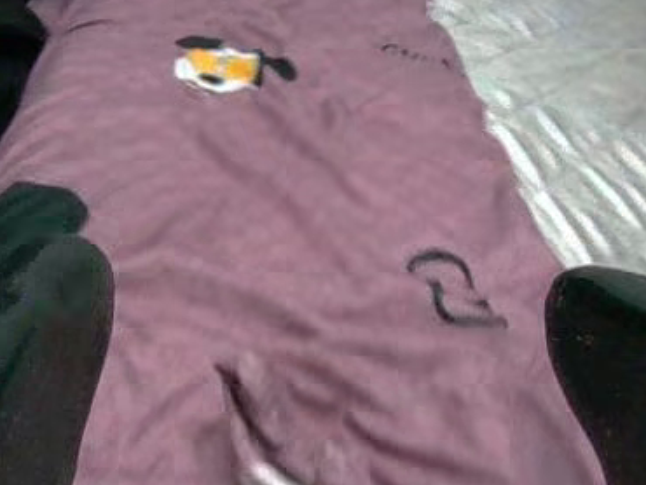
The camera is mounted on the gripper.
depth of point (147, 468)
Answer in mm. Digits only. 326
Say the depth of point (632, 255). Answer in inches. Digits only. 23.4
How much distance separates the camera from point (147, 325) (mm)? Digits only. 397
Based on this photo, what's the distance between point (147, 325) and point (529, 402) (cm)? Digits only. 20.7
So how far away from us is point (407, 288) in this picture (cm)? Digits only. 44.7
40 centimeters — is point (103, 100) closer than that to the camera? No.
